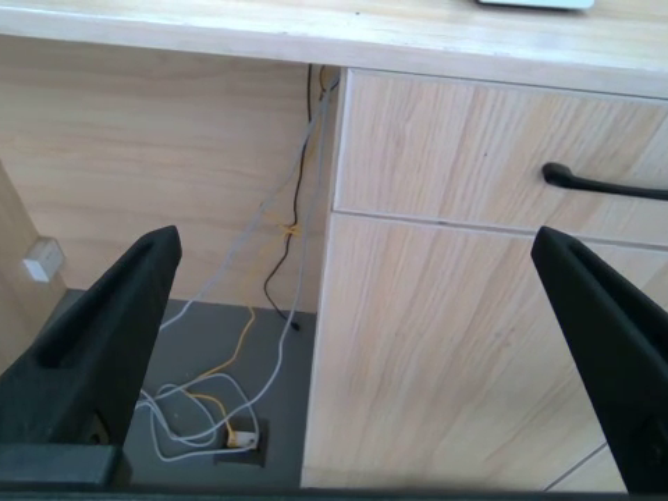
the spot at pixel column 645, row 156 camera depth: 12.5 inches
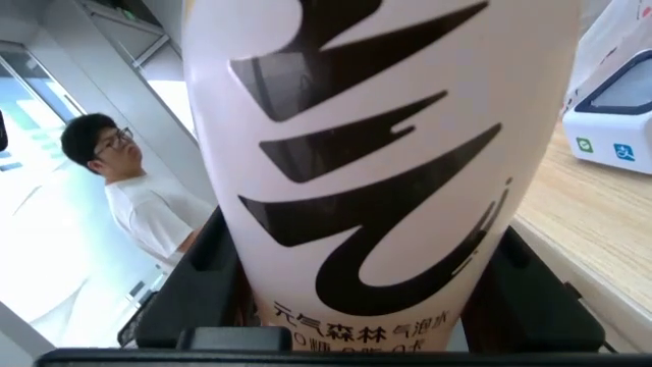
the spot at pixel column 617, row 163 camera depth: 12.9 inches
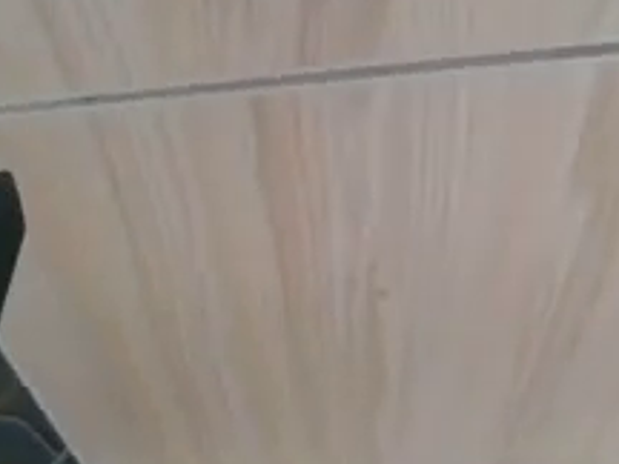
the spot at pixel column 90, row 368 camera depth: 22.2 inches
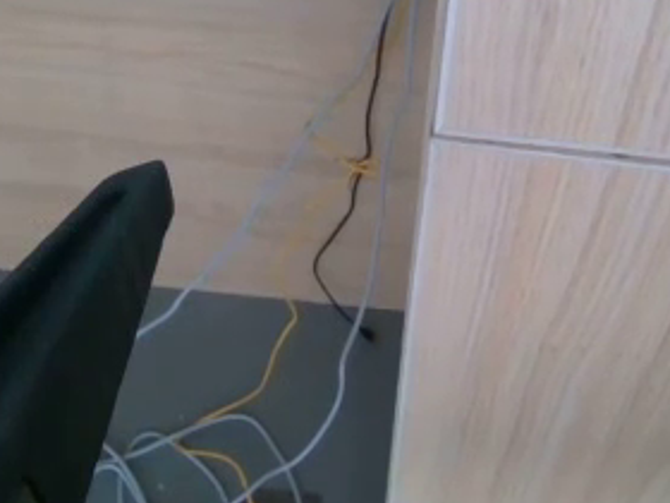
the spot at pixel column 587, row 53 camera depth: 12.5 inches
